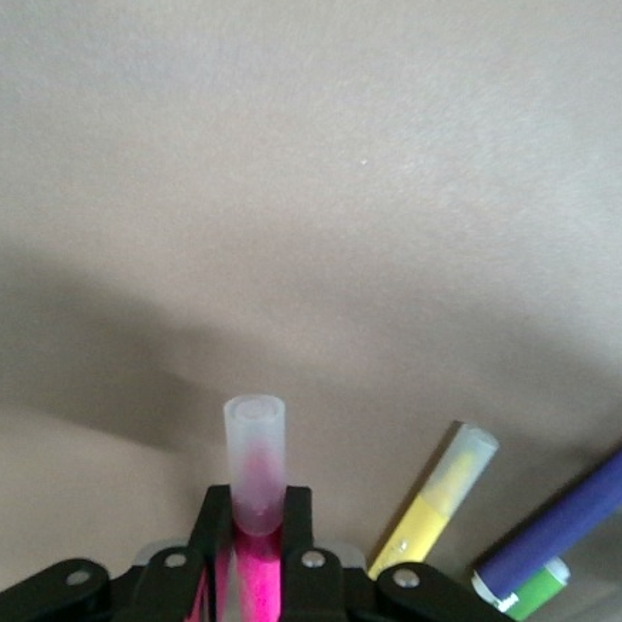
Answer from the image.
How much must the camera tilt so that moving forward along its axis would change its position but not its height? Approximately 68 degrees
